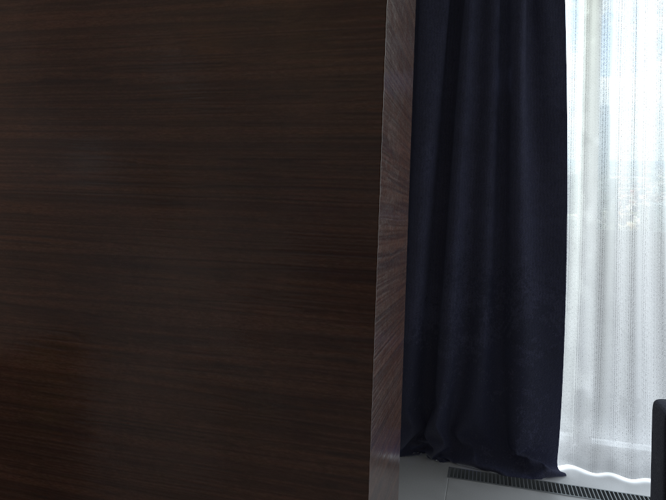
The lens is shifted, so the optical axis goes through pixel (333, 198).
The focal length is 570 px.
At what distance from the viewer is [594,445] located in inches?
103

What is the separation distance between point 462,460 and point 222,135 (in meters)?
2.10

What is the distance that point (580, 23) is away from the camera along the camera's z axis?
2725mm

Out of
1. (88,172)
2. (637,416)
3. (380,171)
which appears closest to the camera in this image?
(380,171)

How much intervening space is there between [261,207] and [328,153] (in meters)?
0.19

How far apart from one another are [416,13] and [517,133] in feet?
2.61

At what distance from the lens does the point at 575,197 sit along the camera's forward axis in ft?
8.82

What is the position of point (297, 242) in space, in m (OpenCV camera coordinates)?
(-0.08, 0.09, 1.24)

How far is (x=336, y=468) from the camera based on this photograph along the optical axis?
1.19m

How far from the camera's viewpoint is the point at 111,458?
1.33 m

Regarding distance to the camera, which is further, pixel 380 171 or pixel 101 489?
pixel 101 489

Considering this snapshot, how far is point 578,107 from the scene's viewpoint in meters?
2.71

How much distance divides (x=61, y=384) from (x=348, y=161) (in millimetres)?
874

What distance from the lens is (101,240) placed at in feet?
4.47

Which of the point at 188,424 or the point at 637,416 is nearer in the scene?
the point at 188,424

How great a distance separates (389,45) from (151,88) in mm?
563

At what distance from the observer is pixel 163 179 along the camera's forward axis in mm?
1328

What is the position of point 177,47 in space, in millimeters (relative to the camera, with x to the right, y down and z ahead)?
(-361, -351, 1333)

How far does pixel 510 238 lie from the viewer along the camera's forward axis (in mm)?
2680

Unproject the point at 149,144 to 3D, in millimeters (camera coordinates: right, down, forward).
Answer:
(-429, -125, 1341)

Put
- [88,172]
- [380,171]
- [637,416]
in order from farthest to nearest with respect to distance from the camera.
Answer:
1. [637,416]
2. [88,172]
3. [380,171]

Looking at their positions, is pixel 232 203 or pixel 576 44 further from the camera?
pixel 576 44

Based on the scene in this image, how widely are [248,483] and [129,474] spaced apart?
0.97 feet
